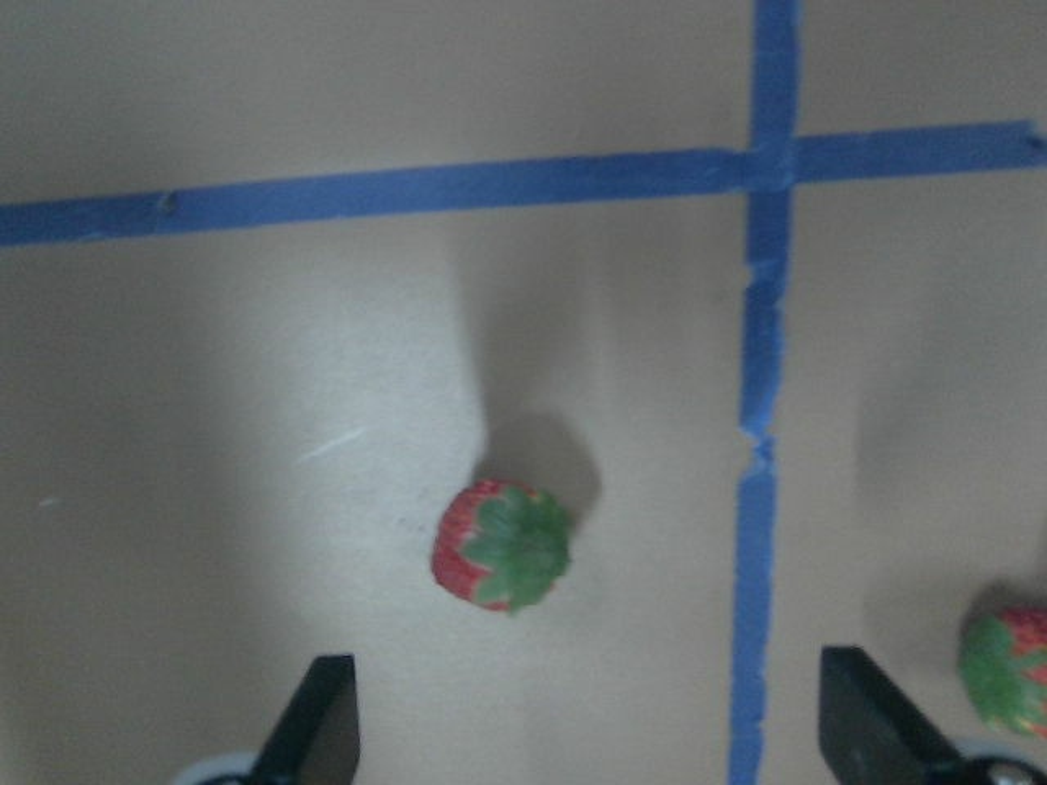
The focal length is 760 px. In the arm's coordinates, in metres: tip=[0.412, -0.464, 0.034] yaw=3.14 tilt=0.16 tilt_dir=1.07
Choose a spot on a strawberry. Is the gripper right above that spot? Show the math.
Strawberry: pixel (499, 551)
Going straight down, the gripper lands at: (585, 577)
Gap right in the image ≈ -0.018 m
Gap up in the image ≈ 0.022 m
Image right, in the arm's axes = (cos(yaw), sin(yaw)) = (cos(3.14), sin(3.14)) = (-1.000, 0.002)
Image up, in the arm's axes = (-sin(yaw), cos(yaw)) = (-0.002, -1.000)
Move = gap right · image right + gap up · image up = -0.018 · (-1.000, 0.002) + 0.022 · (-0.002, -1.000) = (0.018, -0.022) m
New position = tip + move = (0.412, -0.464) + (0.018, -0.022) = (0.430, -0.486) m
Distance to move = √(0.018² + (-0.022)²) = 0.028 m
Lined up (within 0.02 m)? 0.028 ≥ 0.02, so no
